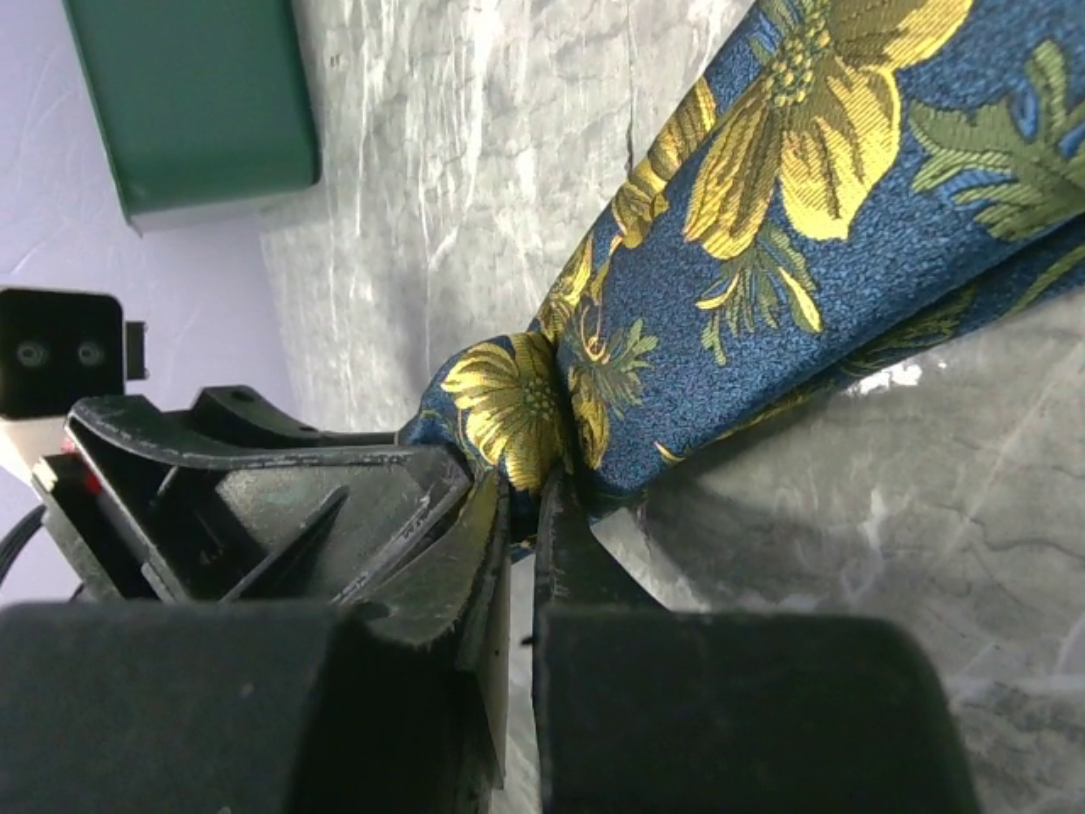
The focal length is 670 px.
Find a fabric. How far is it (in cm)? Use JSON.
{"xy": [860, 194], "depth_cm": 6.6}
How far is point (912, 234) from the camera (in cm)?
6.2
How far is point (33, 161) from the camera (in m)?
0.498
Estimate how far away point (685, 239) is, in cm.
9.2
